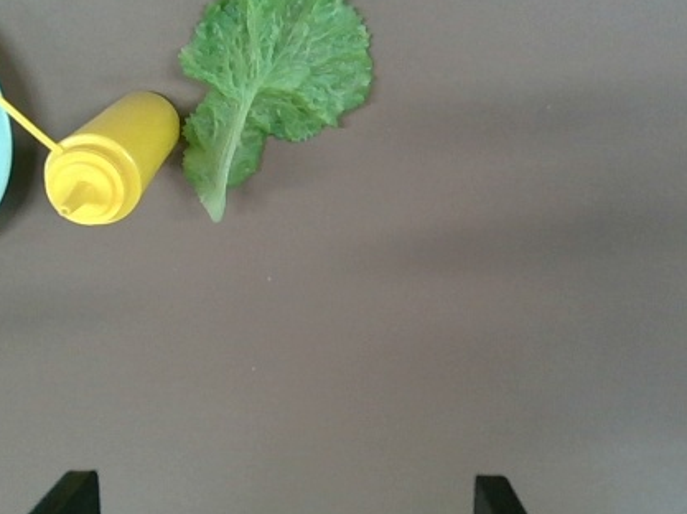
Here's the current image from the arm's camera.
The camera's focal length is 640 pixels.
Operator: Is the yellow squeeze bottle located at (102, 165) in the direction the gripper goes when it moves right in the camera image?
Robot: no
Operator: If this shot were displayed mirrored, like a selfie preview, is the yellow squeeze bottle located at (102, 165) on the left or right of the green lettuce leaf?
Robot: right
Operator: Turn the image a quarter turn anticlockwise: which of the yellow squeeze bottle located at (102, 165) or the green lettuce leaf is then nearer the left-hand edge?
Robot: the green lettuce leaf
